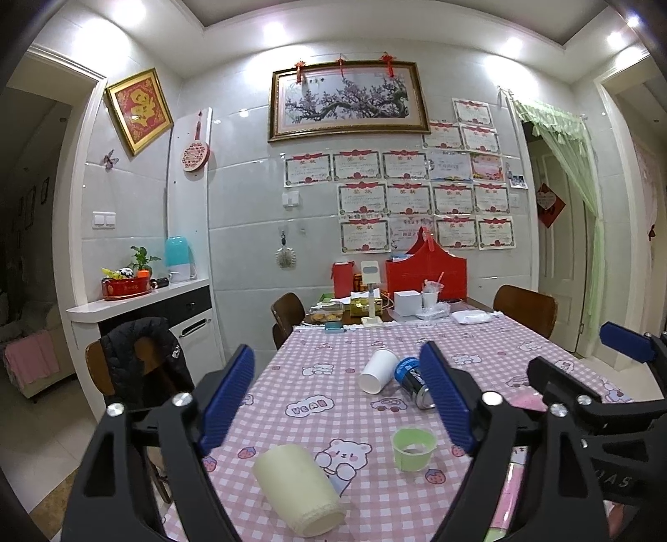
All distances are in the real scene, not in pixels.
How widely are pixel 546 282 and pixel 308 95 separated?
8.230 ft

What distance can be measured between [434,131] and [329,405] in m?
1.508

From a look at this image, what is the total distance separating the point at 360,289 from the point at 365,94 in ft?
3.833

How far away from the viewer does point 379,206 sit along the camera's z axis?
1.364 meters

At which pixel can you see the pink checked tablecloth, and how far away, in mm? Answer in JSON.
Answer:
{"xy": [333, 367], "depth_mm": 613}

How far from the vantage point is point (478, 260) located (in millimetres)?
1348

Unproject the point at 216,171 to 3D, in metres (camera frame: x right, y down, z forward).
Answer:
(-0.753, -0.683, 1.412)

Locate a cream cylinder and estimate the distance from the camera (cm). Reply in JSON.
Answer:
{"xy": [298, 490], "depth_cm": 19.3}

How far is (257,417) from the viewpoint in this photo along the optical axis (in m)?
0.410

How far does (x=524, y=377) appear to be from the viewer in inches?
16.83

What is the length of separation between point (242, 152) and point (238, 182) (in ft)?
0.661

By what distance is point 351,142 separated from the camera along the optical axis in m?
1.325

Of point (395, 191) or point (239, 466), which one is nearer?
point (239, 466)

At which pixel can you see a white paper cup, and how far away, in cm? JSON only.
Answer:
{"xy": [377, 370], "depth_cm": 48.5}

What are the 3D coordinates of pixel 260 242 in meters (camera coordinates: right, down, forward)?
(-0.435, -0.213, 1.447)

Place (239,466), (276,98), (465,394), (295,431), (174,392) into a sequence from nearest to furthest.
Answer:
(465,394) < (239,466) < (295,431) < (174,392) < (276,98)

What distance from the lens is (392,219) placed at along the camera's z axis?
1368 mm

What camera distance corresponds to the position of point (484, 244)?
1333 millimetres

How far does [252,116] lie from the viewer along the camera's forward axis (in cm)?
134.3

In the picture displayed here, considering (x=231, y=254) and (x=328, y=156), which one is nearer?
(x=328, y=156)

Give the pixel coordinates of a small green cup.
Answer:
[413,450]
